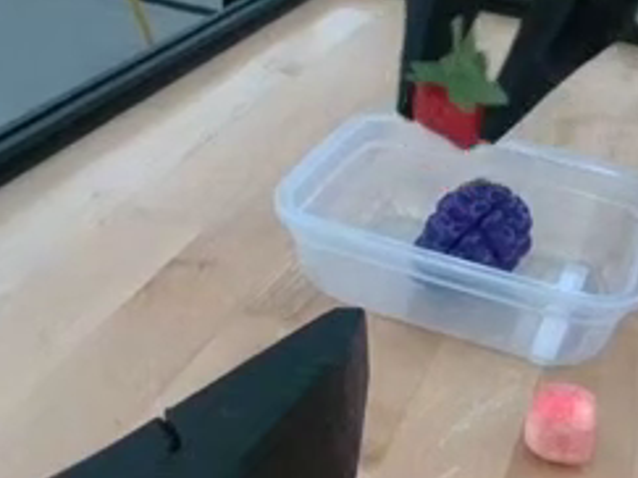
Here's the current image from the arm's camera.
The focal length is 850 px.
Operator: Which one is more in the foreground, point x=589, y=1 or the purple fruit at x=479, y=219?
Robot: Point x=589, y=1.
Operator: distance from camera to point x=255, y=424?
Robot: 7.7 centimetres.
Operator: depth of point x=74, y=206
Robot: 47.1 centimetres.
